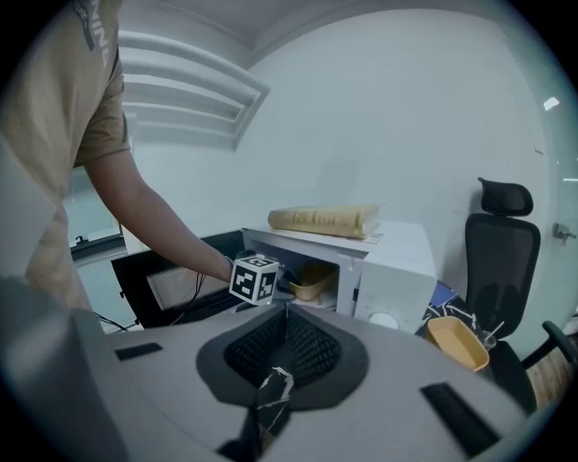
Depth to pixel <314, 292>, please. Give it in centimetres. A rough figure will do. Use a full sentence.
Seen from the camera, pixel <314, 292> lies at a depth of 36 centimetres.
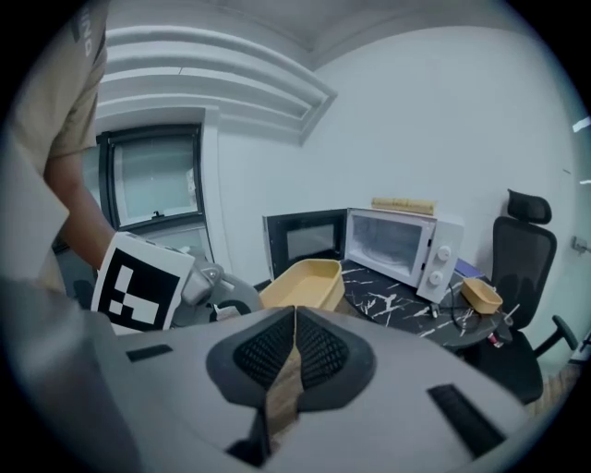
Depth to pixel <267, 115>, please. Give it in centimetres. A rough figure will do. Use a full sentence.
Seen from the camera, pixel <267, 115> lies at a depth of 110 centimetres.
